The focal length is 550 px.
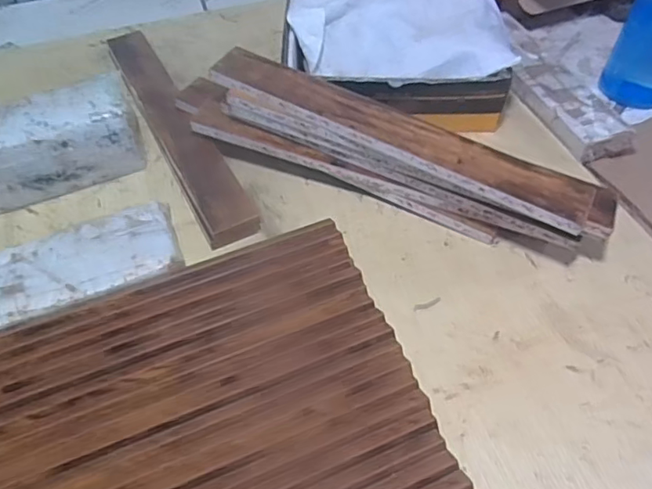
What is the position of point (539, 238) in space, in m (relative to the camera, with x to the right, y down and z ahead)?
(0.245, -0.007, 0.645)

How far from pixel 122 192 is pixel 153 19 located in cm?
45.5

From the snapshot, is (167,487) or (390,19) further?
(390,19)

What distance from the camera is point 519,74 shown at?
2.778 feet

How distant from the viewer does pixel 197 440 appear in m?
0.464

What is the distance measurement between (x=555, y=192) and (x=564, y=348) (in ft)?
0.544

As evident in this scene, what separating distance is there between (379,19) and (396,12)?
2.6 cm

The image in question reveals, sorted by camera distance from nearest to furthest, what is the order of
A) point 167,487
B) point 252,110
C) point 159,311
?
1. point 167,487
2. point 159,311
3. point 252,110

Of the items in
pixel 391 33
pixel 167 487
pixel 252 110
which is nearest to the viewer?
pixel 167 487

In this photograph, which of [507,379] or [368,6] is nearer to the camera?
[507,379]

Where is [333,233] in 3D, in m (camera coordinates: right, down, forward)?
(0.008, -0.012, 0.606)

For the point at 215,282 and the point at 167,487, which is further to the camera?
the point at 215,282

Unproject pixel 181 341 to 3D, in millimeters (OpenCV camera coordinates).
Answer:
(-138, 92, 523)

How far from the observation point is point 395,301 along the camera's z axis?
0.617 metres

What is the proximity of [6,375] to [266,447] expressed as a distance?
9.95 inches

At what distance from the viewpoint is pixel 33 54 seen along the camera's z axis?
3.061ft

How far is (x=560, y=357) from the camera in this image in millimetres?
577

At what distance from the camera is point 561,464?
0.507 meters

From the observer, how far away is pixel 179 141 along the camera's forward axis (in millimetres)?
739

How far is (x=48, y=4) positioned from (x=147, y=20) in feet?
0.710

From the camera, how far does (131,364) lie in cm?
50.7

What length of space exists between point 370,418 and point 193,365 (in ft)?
0.546

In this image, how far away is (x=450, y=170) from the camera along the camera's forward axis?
2.001ft
